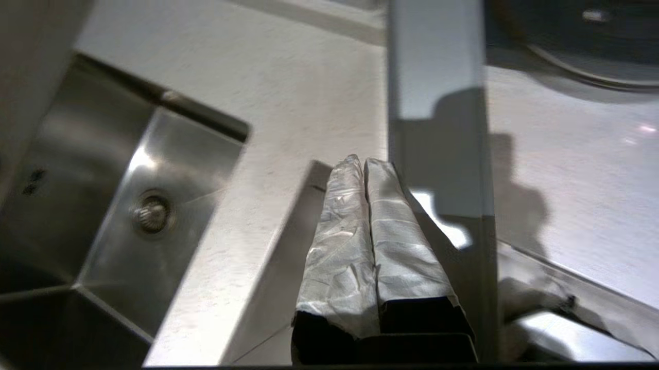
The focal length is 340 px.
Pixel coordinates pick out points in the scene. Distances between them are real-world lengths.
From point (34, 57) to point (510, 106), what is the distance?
2.570 ft

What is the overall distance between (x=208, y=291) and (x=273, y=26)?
0.376 m

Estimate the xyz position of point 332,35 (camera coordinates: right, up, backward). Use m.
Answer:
(0.003, 0.204, -0.440)

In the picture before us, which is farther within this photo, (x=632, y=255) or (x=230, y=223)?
(x=230, y=223)

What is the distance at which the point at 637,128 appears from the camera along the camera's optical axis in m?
0.349

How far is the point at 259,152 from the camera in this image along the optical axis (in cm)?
45.3

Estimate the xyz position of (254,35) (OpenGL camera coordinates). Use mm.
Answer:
(-108, 220, -472)

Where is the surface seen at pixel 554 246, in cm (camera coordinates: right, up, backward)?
(24.0, -6.1, -35.5)

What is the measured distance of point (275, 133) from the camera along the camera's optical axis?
0.450 metres

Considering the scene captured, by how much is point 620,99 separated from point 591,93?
2.8cm

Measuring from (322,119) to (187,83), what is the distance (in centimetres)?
22.7

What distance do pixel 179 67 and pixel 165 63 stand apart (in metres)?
0.030

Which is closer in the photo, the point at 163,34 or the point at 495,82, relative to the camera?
the point at 495,82

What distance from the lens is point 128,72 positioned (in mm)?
550

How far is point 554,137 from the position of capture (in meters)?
0.367

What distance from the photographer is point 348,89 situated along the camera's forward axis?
1.409 feet

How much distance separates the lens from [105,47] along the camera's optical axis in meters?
0.556

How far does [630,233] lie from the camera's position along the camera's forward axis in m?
0.339

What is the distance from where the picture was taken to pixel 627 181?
0.345m

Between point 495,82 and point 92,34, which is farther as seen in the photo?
point 92,34

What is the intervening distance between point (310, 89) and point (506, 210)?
281mm
